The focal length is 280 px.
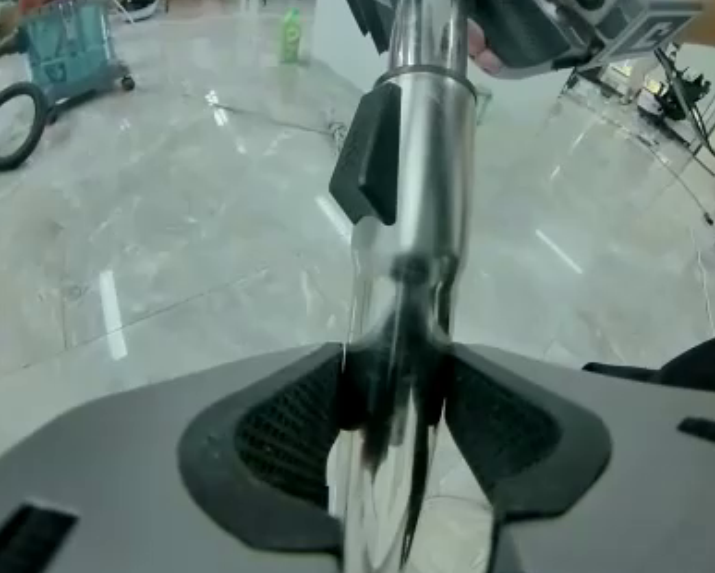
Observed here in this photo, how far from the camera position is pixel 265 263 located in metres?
0.470

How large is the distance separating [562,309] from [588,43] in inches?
21.96

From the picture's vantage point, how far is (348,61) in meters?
0.868

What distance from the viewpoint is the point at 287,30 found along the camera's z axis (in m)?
0.817

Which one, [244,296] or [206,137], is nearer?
[244,296]

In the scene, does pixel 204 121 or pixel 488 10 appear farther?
pixel 204 121

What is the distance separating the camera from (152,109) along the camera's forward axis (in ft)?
2.078

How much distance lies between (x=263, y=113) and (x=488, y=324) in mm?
791

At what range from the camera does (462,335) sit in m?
0.461

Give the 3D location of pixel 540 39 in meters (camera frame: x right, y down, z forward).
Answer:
(0.100, -0.131, 0.094)

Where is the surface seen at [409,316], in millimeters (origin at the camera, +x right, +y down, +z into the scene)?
(18, 11, 102)

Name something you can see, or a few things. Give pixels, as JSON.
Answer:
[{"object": "blue-green vacuum cleaner", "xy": [74, 47]}, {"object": "tube", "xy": [424, 109]}]

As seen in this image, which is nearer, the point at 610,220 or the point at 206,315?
the point at 206,315

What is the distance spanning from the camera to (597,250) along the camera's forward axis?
25.02 inches

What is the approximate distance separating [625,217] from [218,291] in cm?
130.5

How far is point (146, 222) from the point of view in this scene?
46.4cm

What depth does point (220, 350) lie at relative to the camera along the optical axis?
0.393 meters

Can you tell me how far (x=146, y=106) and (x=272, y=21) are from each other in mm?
1375
